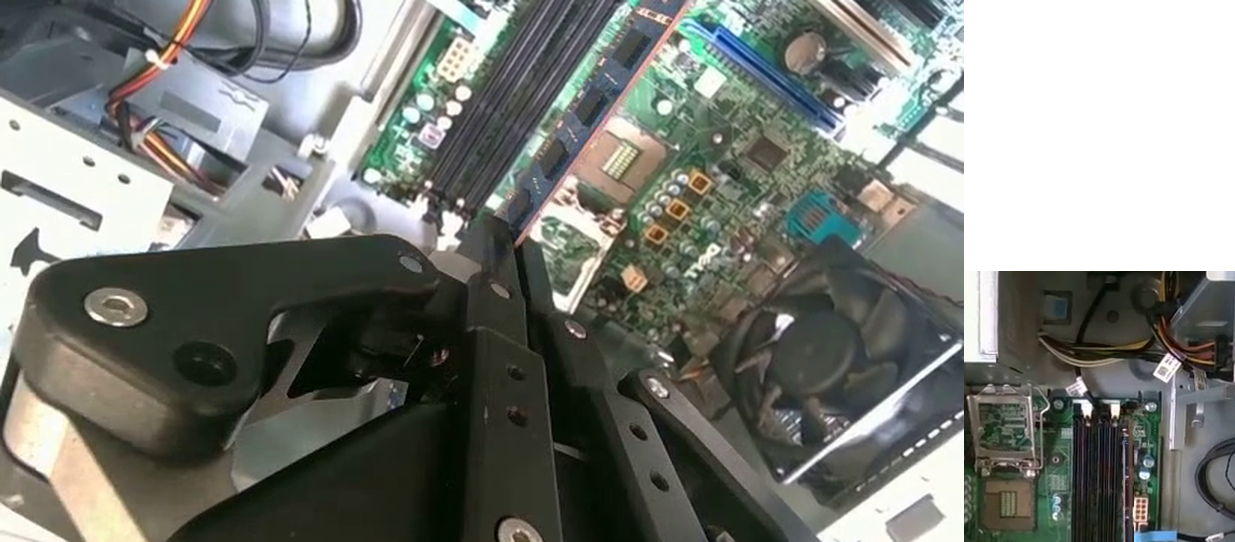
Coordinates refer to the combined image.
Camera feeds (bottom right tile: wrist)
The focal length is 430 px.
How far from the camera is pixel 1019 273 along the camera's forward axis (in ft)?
0.798

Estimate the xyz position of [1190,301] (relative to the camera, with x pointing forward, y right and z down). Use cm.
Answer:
(23.3, 4.9, -5.6)

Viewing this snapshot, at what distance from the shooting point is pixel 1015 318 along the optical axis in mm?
232

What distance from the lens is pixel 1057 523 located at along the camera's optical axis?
0.333 m

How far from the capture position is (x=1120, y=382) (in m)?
0.344

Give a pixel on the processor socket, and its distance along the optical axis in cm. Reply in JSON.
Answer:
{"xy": [1008, 461], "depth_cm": 32.7}

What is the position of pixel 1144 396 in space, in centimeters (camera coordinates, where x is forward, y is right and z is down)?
(34.1, 3.5, -0.8)

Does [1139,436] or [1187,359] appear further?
[1139,436]

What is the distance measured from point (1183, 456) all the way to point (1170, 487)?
28mm

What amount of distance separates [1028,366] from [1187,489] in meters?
0.169

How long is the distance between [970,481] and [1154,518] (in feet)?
0.489

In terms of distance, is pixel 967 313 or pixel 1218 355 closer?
pixel 967 313

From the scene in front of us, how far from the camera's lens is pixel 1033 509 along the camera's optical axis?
331 mm

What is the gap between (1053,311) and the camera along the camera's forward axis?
1.129ft

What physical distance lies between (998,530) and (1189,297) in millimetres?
224

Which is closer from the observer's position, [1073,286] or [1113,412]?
[1113,412]

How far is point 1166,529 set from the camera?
342 millimetres

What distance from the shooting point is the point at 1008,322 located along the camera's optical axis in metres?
0.213
